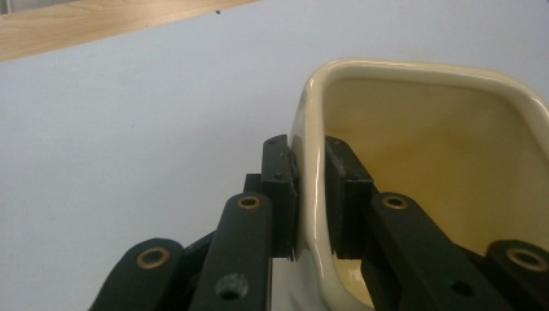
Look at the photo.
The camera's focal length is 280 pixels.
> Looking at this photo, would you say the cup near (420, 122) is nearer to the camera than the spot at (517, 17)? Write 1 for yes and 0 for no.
1
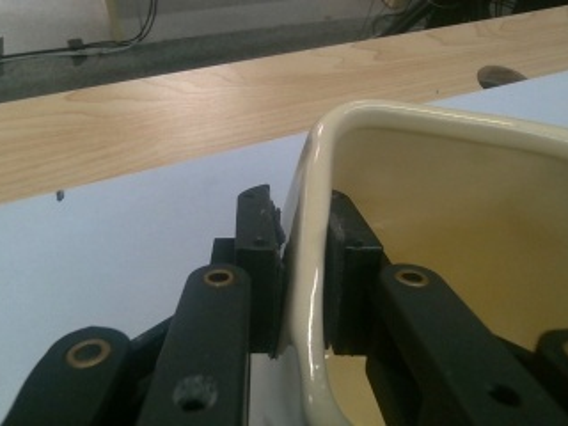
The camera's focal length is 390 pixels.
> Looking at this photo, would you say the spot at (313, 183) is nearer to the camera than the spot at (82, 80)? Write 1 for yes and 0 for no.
1
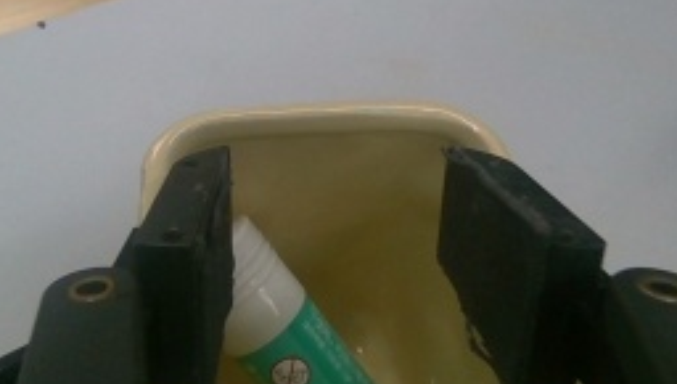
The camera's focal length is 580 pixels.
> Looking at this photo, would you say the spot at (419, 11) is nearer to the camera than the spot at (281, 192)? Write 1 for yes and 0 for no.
0
